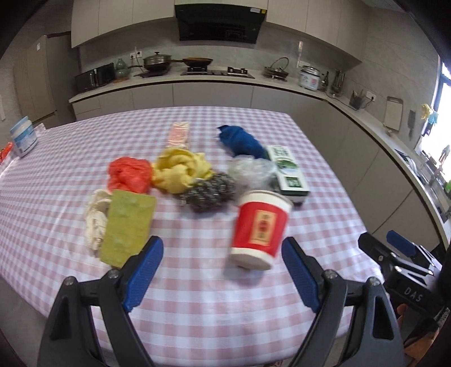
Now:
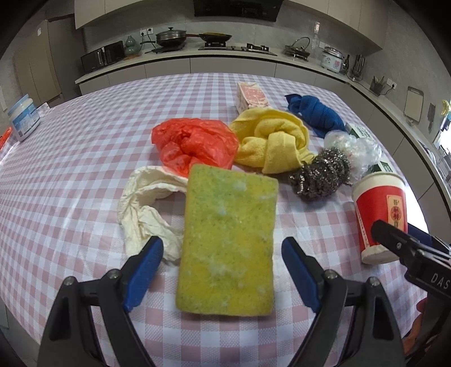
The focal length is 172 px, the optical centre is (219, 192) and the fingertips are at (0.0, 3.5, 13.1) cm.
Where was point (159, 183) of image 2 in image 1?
[106, 198]
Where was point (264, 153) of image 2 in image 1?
[168, 180]
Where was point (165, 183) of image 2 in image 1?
[108, 199]
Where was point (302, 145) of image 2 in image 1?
[194, 172]
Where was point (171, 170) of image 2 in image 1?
[111, 191]
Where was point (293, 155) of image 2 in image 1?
[180, 181]
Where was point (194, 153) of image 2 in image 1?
[123, 182]
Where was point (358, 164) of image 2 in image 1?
[247, 182]
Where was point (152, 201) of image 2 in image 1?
[104, 208]
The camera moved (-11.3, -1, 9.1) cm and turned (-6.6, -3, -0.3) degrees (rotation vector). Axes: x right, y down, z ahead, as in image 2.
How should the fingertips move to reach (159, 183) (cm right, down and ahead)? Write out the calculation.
Same point in image 1: (106, 198)
Lens distortion: too large to triangulate
Depth: about 14.3 cm
Right of the camera: about -5.2 cm
Down from the camera: about -0.8 cm
From the fingertips = (right, down, depth) - fingertips = (-5.2, -0.8, 14.3) - (0.0, 3.5, 13.1) = (-5.2, -4.3, 1.2) cm
Is that point where the fingertips would close? no
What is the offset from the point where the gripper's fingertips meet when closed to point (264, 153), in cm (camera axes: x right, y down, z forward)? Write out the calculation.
Same point in image 1: (168, 180)
Lens distortion: small
Corrected for the turn = (168, 180) rotated by (6.6, 3, 0.3) degrees = (177, 160)
Shift in x = 177 - 264 = -87 px
Pixels from centre = 177 - 219 = -42 px
Depth = (focal length * move right - pixels from centre * move ahead) / shift = (172 * (-11.3) - (-42) * 9.1) / (-87) = (-1943.6 - (-382.2)) / (-87) = -1561.4 / (-87) = 17.9 cm
Right of the camera: about 4.9 cm
Down from the camera: about -4.2 cm
From the fingertips = (right, down, depth) - fingertips = (4.9, -4.2, 17.9) - (0.0, 3.5, 13.1) = (4.9, -7.7, 4.8) cm
Is that point where the fingertips would close? no
